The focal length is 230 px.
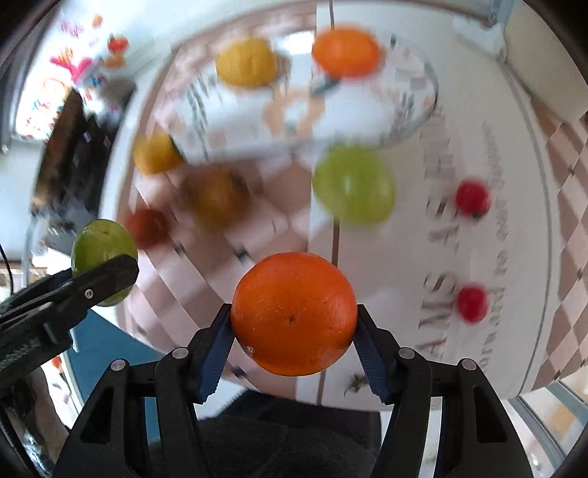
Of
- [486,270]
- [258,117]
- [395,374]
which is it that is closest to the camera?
[395,374]

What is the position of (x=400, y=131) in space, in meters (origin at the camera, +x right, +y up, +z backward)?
(0.095, 0.103, -0.163)

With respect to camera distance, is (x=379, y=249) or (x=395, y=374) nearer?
(x=395, y=374)

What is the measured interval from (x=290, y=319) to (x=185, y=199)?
0.13m

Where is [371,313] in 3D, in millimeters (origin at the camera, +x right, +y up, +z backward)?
(64, -51, -169)

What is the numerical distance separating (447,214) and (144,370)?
214 millimetres

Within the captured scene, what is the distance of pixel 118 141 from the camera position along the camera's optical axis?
315 millimetres

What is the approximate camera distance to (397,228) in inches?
6.51

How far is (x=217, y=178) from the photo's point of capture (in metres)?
0.17

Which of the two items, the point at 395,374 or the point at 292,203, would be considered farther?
the point at 292,203

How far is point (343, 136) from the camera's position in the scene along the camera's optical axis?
0.555 ft

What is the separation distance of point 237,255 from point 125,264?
0.12m

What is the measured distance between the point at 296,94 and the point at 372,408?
1.018 ft

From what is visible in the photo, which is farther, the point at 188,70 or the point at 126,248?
the point at 188,70

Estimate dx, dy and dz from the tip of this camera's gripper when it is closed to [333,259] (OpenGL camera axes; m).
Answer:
(0.032, 0.028, -0.052)

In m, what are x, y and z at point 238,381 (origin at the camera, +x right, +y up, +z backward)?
(-0.057, -0.139, -0.207)

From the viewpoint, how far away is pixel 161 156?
20.9 cm

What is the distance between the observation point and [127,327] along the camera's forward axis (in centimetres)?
27.7

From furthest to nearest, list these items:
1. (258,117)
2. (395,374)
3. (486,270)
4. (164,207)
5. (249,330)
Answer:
(164,207) → (258,117) → (486,270) → (249,330) → (395,374)

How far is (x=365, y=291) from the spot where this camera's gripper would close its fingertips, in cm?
7.1

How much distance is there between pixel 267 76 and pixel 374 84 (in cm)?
10.5

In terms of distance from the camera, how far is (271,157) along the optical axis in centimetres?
20.2

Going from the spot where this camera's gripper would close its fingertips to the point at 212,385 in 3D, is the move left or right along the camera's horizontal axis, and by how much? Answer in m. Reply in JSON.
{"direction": "left", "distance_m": 0.032}

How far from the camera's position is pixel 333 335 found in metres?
0.09

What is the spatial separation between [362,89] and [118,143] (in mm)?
440

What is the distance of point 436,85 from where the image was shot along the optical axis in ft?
0.49

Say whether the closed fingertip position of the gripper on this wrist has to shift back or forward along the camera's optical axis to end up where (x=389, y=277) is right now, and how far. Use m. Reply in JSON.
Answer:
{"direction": "forward", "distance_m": 0.037}
